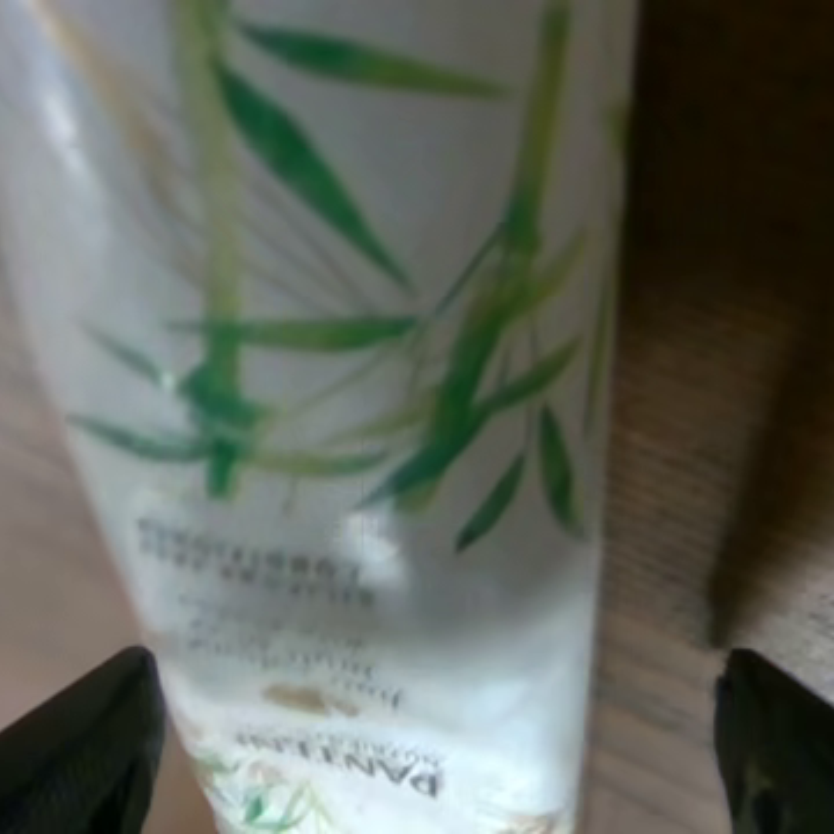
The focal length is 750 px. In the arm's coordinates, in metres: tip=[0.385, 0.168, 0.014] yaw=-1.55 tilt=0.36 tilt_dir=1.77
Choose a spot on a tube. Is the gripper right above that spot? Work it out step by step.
Tube: at (304, 181)
Spot straight below the gripper: (427, 690)
Error right in the image ~ -0.006 m
Error up in the image ~ 0.064 m
Image right, in the arm's axes = (cos(yaw), sin(yaw)) = (cos(-1.55), sin(-1.55)) = (0.021, -1.000)
Image up, in the arm's axes = (-sin(yaw), cos(yaw)) = (1.000, 0.021)
Move = error right * image right + error up * image up = -0.006 * (0.021, -1.000) + 0.064 * (1.000, 0.021) = (0.064, 0.007) m
Target = tip + move = (0.385, 0.168) + (0.064, 0.007) = (0.449, 0.175) m
Distance to move = sqrt(0.064**2 + 0.007**2) = 0.064 m
Lined up (within 0.02 m)? 0.064 >= 0.02, so no
